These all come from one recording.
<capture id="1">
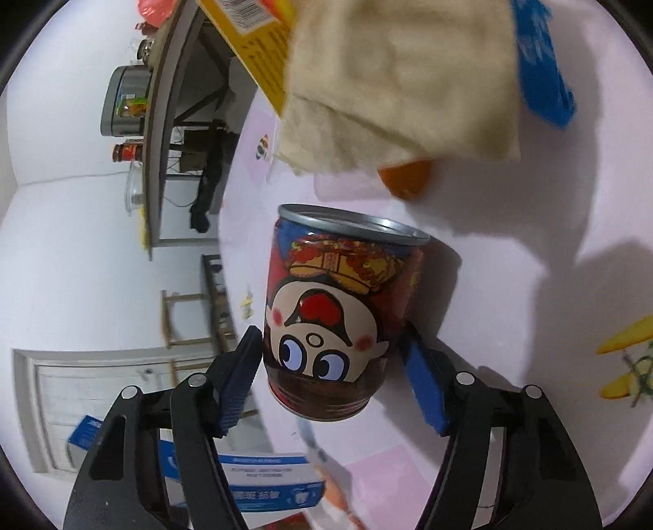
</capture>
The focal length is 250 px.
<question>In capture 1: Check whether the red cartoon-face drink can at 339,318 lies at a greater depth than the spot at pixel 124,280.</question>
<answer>No</answer>
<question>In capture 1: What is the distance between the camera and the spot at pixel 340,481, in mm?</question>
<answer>Around 142 mm</answer>
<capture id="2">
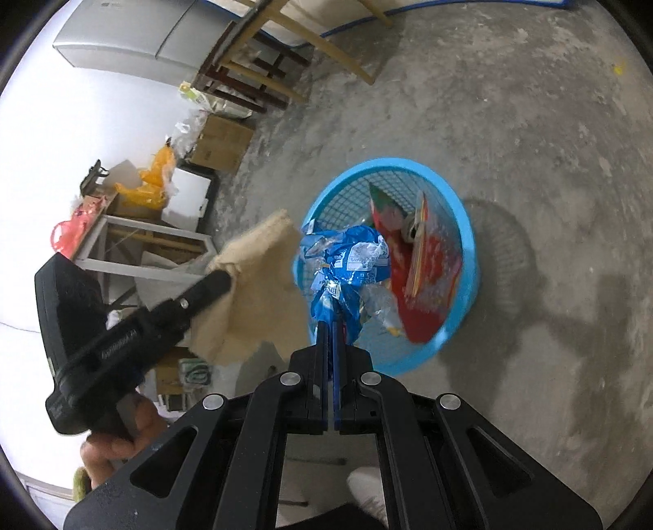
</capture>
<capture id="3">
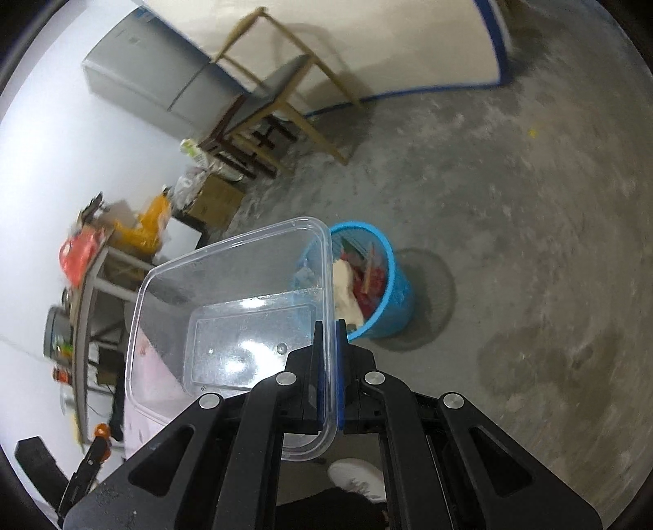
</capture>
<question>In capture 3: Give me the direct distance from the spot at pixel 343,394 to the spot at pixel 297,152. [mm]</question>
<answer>Around 1355 mm</answer>
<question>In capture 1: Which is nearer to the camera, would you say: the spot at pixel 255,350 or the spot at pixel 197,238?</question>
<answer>The spot at pixel 255,350</answer>
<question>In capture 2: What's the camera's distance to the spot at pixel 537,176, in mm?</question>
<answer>Around 307 mm</answer>
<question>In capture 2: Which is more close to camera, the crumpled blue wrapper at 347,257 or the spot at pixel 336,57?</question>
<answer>The crumpled blue wrapper at 347,257</answer>
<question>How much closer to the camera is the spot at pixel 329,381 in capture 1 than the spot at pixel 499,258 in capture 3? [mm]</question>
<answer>428 mm</answer>
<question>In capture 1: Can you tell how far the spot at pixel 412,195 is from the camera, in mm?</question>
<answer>Around 92 mm</answer>
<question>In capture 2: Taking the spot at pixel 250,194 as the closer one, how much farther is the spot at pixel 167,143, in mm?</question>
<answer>Around 354 mm</answer>
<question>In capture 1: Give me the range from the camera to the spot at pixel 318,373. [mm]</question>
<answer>Around 84 mm</answer>
